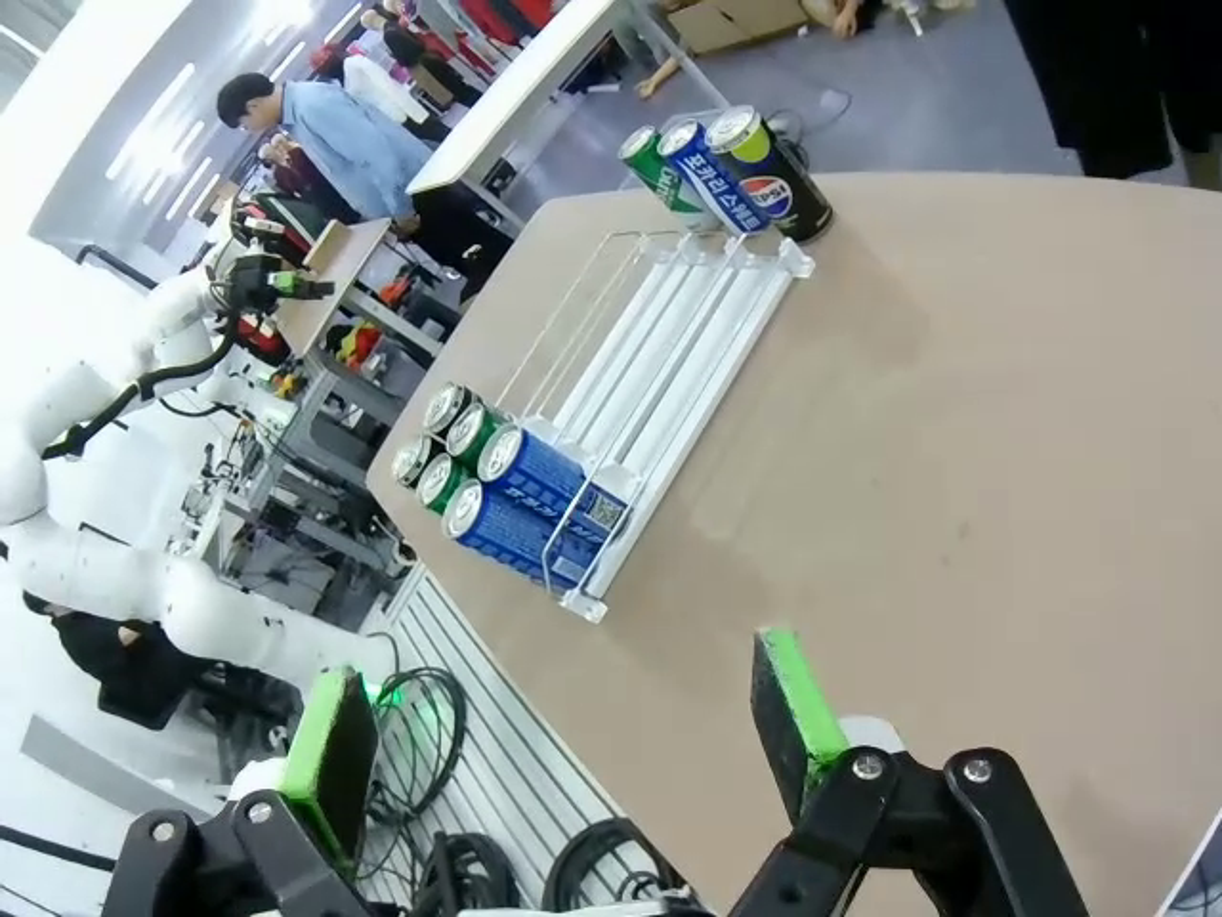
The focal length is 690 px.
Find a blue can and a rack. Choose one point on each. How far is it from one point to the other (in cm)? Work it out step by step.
Blue can: at (524, 469), depth ~ 53.1 cm
Rack: at (634, 362), depth ~ 72.2 cm
Offset across the image ~ 14.5 cm
Depth offset = 72.2 - 53.1 = 19.1 cm
Total distance = sqrt(offset across the image**2 + depth offset**2) = sqrt(14.5**2 + 19.1**2) = 24.0 cm
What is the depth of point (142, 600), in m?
0.81
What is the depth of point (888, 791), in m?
0.09
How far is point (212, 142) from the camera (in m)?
4.96
